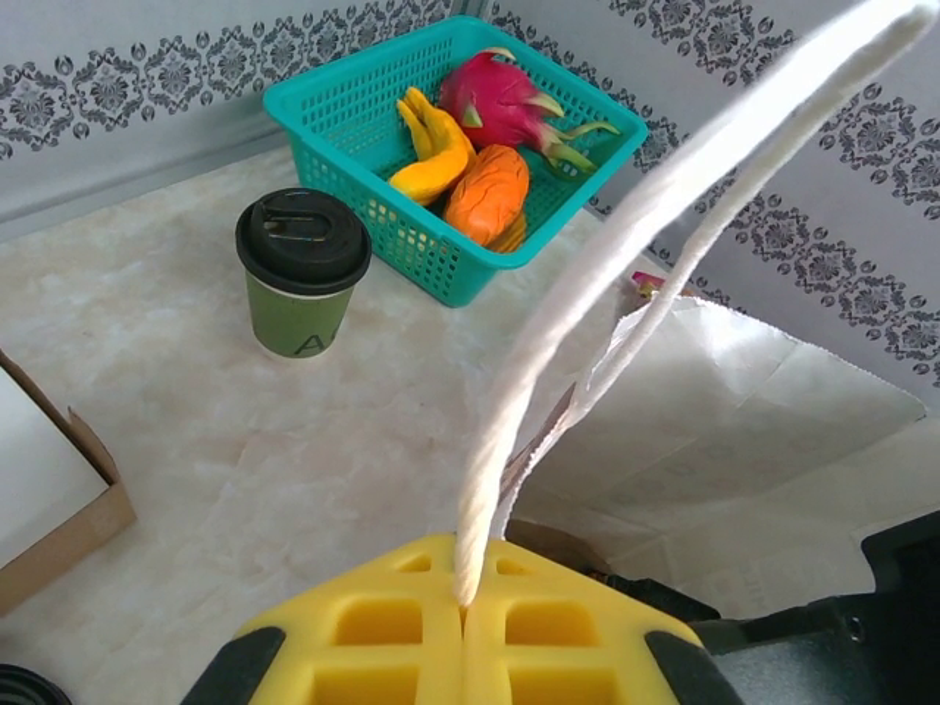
From this view, does the cup appear wider than 5.7 inches? Yes or no?

No

To reach the white bag handle, which is stationary, would the cardboard box seen at <109, 514> move closer to the camera or farther from the camera?

Closer

Image question: is the cardboard box seen at <109, 514> up or down from the cup?

Down

To get the cup over to the white bag handle, would it have to move closer to the camera or farther from the camera?

Closer

Someone wants to drag the white bag handle to the cup. Do they drag it right or left in the picture?

Left

Which way, left or right, should the white bag handle be dragged across the image to reach the cardboard box seen at <109, 514>?

Left

